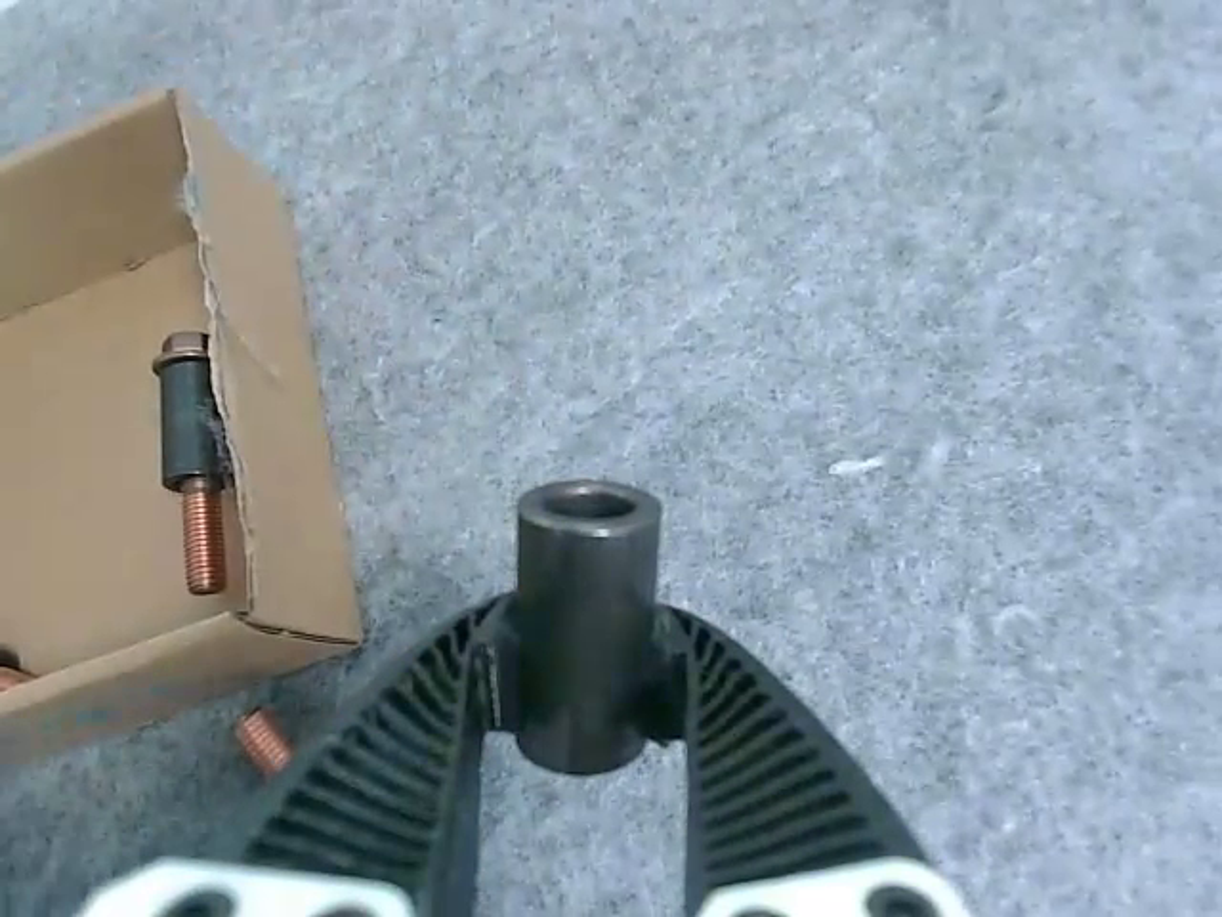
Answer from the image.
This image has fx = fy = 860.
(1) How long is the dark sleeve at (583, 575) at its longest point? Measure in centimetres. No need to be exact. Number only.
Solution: 4
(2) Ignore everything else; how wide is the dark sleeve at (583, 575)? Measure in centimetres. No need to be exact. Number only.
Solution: 2
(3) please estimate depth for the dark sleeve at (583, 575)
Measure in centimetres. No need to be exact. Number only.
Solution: 11
